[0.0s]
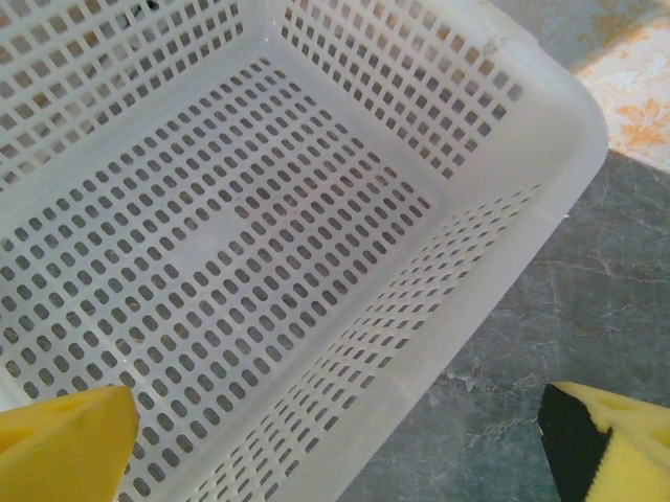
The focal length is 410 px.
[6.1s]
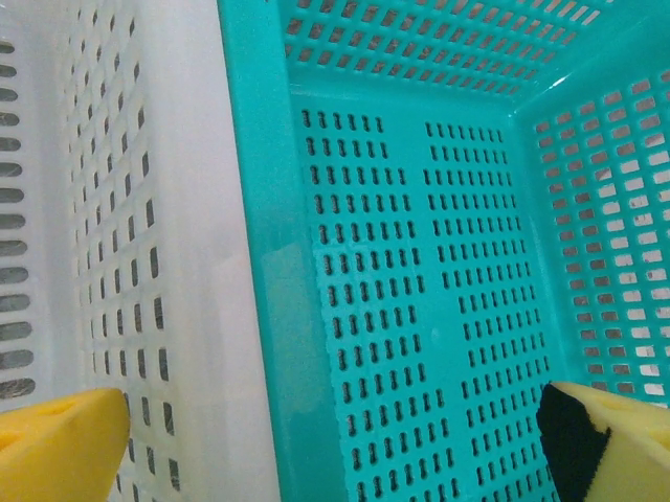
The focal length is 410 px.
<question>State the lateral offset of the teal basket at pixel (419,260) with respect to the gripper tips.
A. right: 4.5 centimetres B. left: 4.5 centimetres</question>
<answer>A</answer>
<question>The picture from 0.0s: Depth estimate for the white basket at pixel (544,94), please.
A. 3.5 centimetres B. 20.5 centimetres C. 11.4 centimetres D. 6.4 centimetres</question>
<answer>B</answer>
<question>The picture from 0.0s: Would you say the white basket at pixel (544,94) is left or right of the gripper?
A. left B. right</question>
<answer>B</answer>
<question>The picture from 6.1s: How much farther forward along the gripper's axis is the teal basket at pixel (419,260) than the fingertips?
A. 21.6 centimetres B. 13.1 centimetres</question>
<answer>B</answer>
